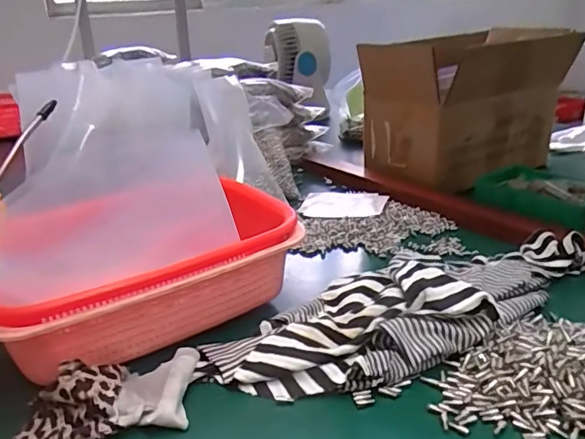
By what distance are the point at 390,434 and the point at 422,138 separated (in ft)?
1.648

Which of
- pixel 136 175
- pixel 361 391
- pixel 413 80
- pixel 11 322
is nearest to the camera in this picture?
pixel 11 322

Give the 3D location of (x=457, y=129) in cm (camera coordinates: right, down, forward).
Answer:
(23.8, -13.1, 73.5)

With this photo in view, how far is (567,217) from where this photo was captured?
0.609m

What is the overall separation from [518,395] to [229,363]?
21.8cm

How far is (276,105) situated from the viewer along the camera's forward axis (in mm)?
864

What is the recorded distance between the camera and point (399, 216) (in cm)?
68.6

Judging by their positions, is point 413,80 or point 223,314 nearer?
point 223,314

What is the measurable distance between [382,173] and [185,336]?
0.496 metres

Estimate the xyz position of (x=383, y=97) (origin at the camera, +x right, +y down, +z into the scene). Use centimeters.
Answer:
(14.0, -18.9, 78.3)

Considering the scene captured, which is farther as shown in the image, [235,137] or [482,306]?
[235,137]

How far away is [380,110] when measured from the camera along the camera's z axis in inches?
31.56

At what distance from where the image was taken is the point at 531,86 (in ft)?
2.566

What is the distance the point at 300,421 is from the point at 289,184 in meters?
0.468

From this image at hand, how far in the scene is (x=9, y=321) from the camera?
34.8 cm

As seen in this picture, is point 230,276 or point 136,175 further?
point 136,175

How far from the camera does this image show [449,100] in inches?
27.67

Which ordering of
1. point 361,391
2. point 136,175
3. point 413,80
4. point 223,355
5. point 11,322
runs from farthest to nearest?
1. point 413,80
2. point 136,175
3. point 223,355
4. point 361,391
5. point 11,322

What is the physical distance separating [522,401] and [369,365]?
10.8 centimetres

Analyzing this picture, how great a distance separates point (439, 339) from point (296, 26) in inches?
40.68

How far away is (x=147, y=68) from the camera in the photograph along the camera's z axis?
85.7cm

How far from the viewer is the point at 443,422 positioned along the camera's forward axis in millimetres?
355

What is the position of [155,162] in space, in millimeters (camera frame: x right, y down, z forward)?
(-177, -74, 637)
